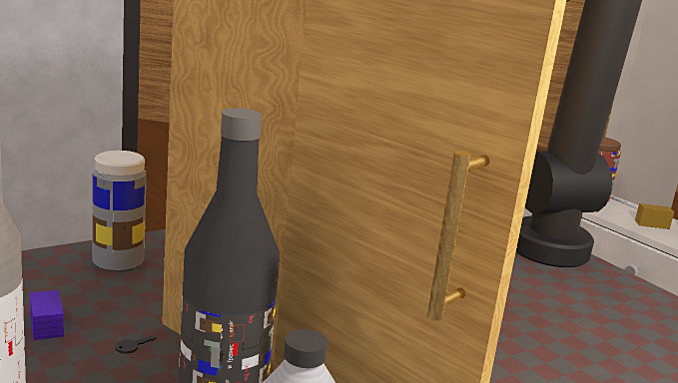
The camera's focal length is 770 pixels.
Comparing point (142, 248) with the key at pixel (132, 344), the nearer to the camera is the key at pixel (132, 344).
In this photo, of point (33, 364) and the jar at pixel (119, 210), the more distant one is the jar at pixel (119, 210).
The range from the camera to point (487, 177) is 20.8 inches.
